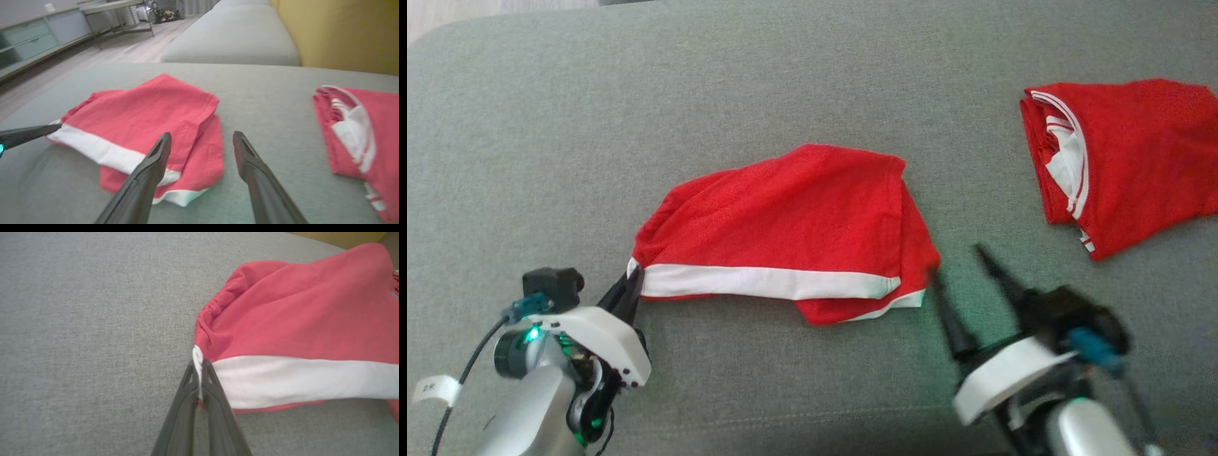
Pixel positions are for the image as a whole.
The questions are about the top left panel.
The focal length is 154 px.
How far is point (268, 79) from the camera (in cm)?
32.4
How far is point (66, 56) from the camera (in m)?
1.946
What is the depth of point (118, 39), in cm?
227.4
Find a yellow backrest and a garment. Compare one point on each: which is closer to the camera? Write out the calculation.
Yellow backrest: at (342, 31), depth ~ 39.5 cm
Garment: at (140, 112), depth ~ 21.9 cm
Depths: 21.9 < 39.5
Closer: garment
